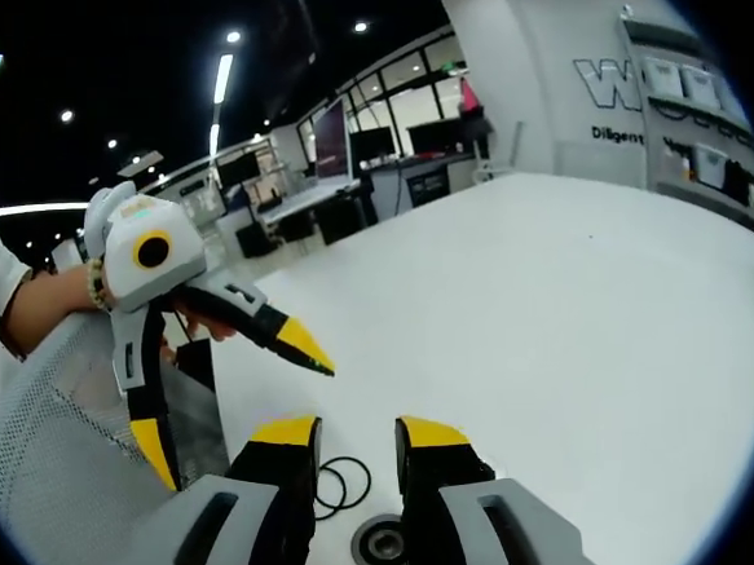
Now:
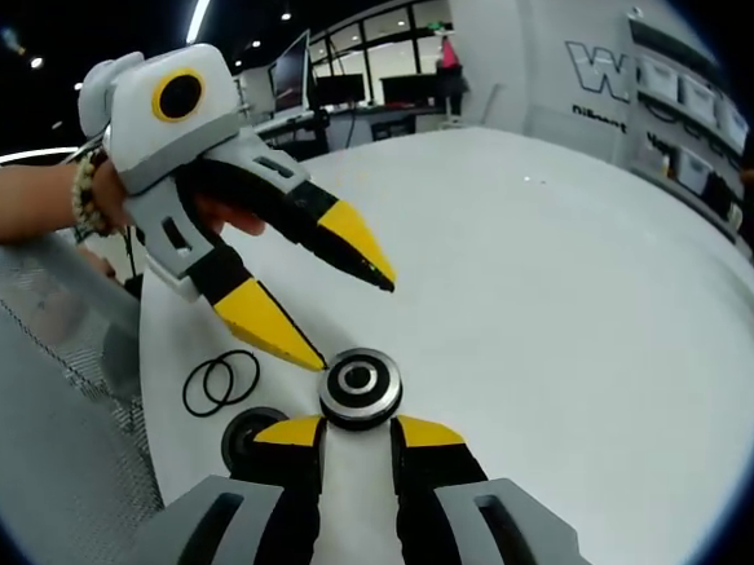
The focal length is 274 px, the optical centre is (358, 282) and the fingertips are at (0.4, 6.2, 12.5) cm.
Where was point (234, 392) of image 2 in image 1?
[349, 498]
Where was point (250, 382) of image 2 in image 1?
[363, 488]
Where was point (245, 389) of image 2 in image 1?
[358, 495]
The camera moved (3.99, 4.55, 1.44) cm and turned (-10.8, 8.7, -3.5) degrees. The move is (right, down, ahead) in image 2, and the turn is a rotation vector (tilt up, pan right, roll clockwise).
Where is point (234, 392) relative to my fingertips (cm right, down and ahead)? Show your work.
Match in image 1: (349, 498)
Lens distortion: too large to triangulate
Depth ≈ 14.9 cm
Right of the camera ≈ -7.8 cm
Down from the camera ≈ 6.8 cm
Offset = (right, down, depth) - fingertips = (-7.8, 6.8, 14.9) - (0.4, 6.2, 12.5) = (-8.2, 0.6, 2.4) cm
Would the fingertips close on that exact spot? no
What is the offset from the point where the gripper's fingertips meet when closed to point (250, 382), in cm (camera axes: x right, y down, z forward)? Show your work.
Match in image 1: (363, 488)
Lens distortion: too large to triangulate
Depth ≈ 15.5 cm
Right of the camera ≈ -6.8 cm
Down from the camera ≈ 6.2 cm
Offset = (right, down, depth) - fingertips = (-6.8, 6.2, 15.5) - (0.4, 6.2, 12.5) = (-7.2, 0.0, 3.0) cm
Would the fingertips close on that exact spot? no
